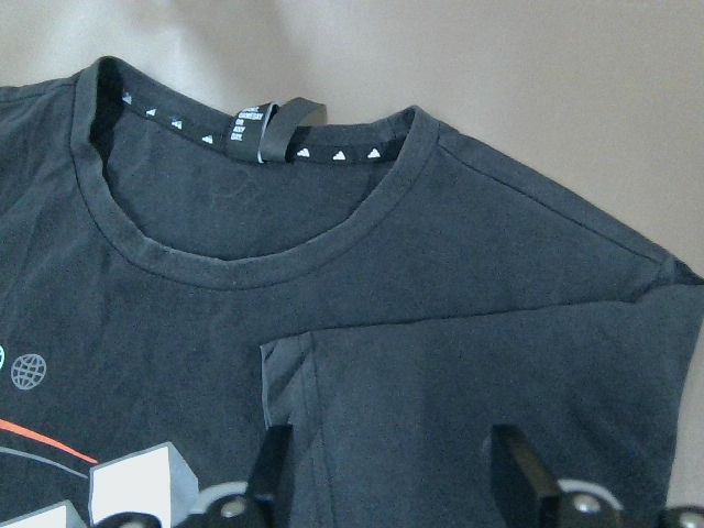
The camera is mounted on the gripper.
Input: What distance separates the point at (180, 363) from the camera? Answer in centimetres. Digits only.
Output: 25.2
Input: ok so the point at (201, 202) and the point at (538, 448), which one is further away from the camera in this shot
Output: point at (201, 202)
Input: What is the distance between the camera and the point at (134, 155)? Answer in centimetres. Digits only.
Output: 30.1
